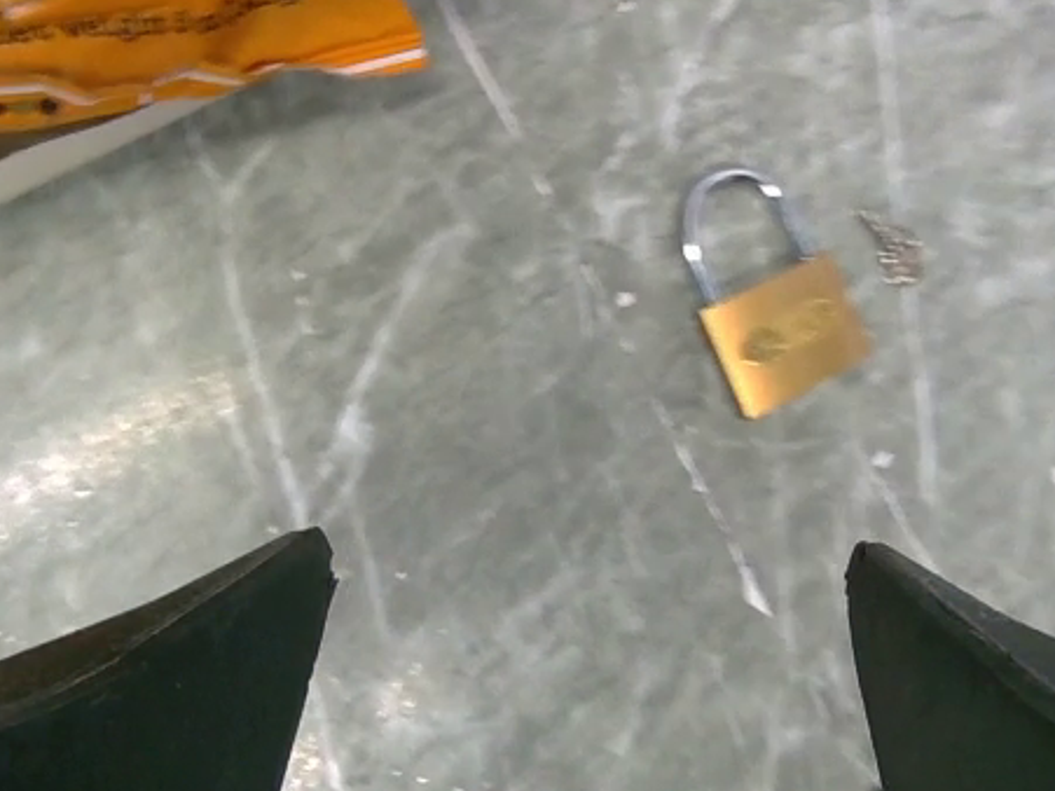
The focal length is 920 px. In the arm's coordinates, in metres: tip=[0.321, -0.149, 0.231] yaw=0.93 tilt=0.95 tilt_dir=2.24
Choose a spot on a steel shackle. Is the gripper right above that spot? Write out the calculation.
Steel shackle: at (728, 174)
Going straight down, the gripper lands at: (424, 507)
Offset right in the picture ≈ 0.126 m
Offset up in the picture ≈ 0.142 m
Picture right, in the arm's axes = (cos(yaw), sin(yaw)) = (cos(0.93), sin(0.93)) = (0.598, 0.802)
Picture up, in the arm's axes = (-sin(yaw), cos(yaw)) = (-0.802, 0.598)
Move = offset right · picture right + offset up · picture up = 0.126 · (0.598, 0.802) + 0.142 · (-0.802, 0.598) = (-0.039, 0.186) m
Goal = tip + move = (0.321, -0.149) + (-0.039, 0.186) = (0.282, 0.037) m
Length of the move = √((-0.039)² + 0.186²) = 0.190 m
Lined up (within 0.02 m)? 0.190 ≥ 0.02, so no
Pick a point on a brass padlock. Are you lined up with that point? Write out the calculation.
Brass padlock: at (784, 335)
Going straight down, the gripper lands at: (424, 507)
Offset right in the picture ≈ 0.148 m
Offset up in the picture ≈ 0.073 m
Picture right, in the arm's axes = (cos(yaw), sin(yaw)) = (cos(0.93), sin(0.93)) = (0.598, 0.802)
Picture up, in the arm's axes = (-sin(yaw), cos(yaw)) = (-0.802, 0.598)
Move = offset right · picture right + offset up · picture up = 0.148 · (0.598, 0.802) + 0.073 · (-0.802, 0.598) = (0.030, 0.162) m
Goal = tip + move = (0.321, -0.149) + (0.030, 0.162) = (0.351, 0.013) m
Length of the move = √(0.030² + 0.162²) = 0.165 m
Lined up (within 0.02 m)? 0.165 ≥ 0.02, so no
